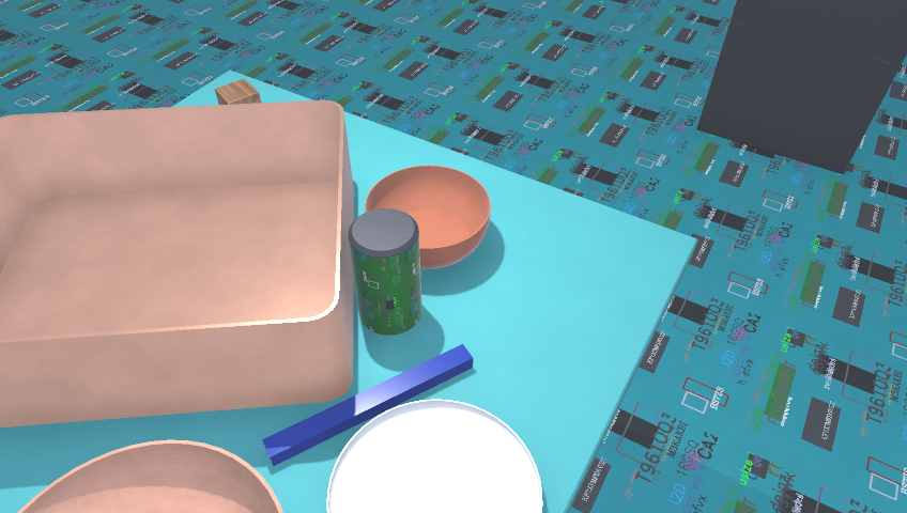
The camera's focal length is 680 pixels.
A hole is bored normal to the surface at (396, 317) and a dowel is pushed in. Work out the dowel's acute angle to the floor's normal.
Around 90°.
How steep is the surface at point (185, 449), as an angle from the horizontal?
Around 79°.
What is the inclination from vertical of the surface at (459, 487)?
Around 90°.
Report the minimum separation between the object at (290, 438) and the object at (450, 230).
Around 10 cm.
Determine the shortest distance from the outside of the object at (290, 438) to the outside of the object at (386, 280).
Around 5 cm.
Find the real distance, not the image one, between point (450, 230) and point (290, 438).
Around 31 cm.
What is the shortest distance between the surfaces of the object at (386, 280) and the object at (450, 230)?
Around 1 cm.
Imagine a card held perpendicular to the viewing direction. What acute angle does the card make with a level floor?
Around 44°.
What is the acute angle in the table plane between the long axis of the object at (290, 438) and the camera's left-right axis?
Around 31°.
